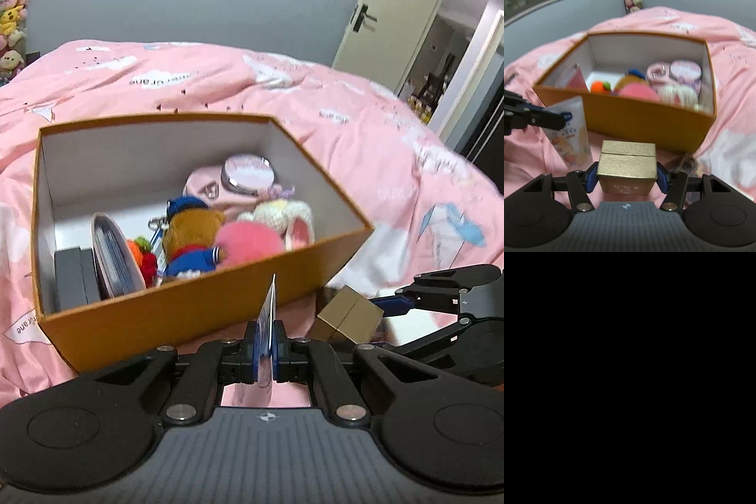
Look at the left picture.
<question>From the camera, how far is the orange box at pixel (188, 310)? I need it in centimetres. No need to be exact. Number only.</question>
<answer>21</answer>
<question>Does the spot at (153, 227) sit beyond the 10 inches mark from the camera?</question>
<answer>yes</answer>
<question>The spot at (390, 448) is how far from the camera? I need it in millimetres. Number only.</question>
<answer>42</answer>
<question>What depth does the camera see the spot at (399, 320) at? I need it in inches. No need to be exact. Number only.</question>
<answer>13</answer>
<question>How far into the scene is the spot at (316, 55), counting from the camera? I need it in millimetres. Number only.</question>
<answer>1874</answer>
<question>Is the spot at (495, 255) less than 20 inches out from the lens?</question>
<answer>yes</answer>
